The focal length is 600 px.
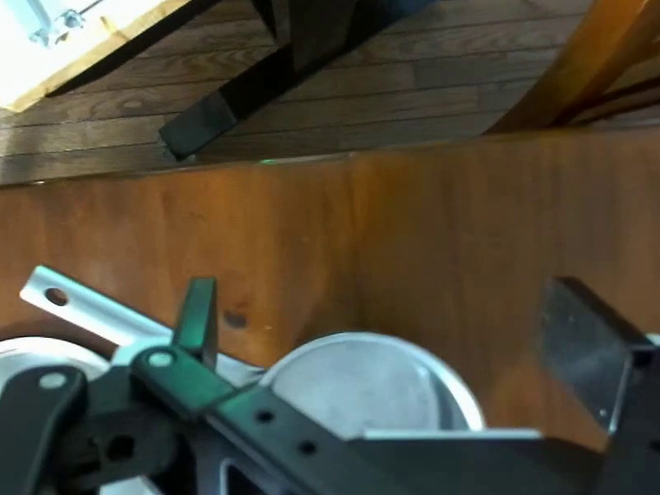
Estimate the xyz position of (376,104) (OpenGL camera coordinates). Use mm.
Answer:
(95, 301, -1281)

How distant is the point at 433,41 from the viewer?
1275mm

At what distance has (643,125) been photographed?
1.489 ft

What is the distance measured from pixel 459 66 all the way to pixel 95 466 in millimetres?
1282

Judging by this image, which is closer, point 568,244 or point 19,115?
point 568,244

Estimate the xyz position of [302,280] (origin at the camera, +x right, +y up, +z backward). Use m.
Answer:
(-0.021, -0.025, -0.452)

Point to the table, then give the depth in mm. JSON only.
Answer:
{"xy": [273, 236], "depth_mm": 448}

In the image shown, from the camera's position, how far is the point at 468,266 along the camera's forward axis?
0.456 meters

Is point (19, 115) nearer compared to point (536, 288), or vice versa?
point (536, 288)

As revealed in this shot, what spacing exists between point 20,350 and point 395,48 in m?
1.035

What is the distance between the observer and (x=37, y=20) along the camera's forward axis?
42.5 centimetres

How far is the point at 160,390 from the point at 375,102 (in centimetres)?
122.7

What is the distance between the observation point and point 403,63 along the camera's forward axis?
1276 mm

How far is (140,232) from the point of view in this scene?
1.462 feet

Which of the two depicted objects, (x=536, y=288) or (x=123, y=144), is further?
(x=123, y=144)

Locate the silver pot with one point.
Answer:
(366, 381)

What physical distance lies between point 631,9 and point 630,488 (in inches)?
13.80

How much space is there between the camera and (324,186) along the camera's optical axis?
44.7 centimetres

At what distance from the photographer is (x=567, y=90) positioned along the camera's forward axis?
1.575 ft
